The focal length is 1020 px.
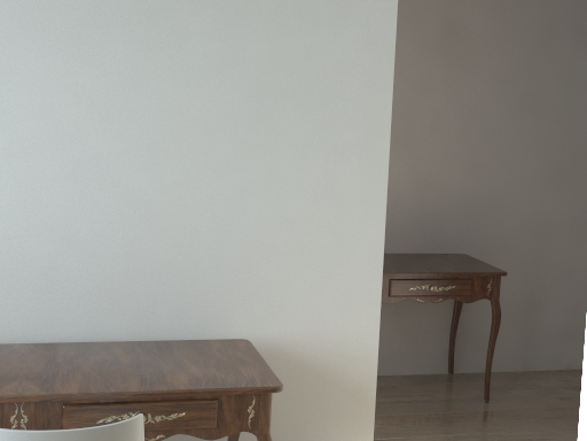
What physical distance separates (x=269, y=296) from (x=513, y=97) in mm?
2424

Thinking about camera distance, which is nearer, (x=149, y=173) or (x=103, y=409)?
(x=103, y=409)

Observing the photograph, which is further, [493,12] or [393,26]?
[493,12]

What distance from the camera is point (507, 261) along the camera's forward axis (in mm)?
5521

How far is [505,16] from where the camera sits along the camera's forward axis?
5.32m

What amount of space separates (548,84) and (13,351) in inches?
133

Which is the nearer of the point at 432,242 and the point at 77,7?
the point at 77,7

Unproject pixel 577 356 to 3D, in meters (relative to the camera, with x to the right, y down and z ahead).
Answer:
(1.60, 0.77, 5.71)

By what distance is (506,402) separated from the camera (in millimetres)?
5058

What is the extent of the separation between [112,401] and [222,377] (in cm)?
33

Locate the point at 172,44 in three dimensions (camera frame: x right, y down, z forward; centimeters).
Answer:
(-40, -58, 334)

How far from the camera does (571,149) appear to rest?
5.52 meters

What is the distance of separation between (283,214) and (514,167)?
2313mm

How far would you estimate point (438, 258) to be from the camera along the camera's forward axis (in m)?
5.24

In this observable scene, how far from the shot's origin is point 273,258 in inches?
139

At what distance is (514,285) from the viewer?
555 centimetres

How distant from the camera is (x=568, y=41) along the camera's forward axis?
5426mm

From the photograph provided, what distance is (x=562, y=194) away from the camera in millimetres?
5545

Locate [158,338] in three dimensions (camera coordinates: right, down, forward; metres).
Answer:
(-0.45, 0.39, 3.47)

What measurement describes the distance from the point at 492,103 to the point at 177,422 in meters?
3.09

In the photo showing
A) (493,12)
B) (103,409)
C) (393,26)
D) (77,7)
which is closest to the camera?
(103,409)

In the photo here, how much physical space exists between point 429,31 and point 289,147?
80.0 inches

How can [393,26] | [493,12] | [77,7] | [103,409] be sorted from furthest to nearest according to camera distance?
[493,12] > [393,26] > [77,7] > [103,409]
